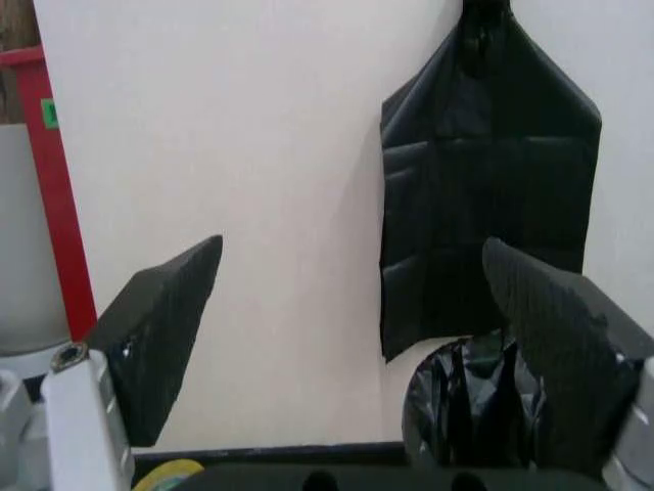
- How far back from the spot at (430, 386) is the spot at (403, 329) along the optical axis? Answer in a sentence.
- Depth difference is 12.7 cm.
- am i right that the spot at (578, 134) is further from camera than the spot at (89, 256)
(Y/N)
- N
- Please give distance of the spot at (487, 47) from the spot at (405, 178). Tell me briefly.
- Roughly 17.0 cm.
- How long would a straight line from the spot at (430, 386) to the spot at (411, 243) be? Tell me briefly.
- ~15.6 cm
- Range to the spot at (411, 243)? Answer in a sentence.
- It's 47.2 cm away.
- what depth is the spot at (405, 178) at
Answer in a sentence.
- I'd estimate 44.7 cm.
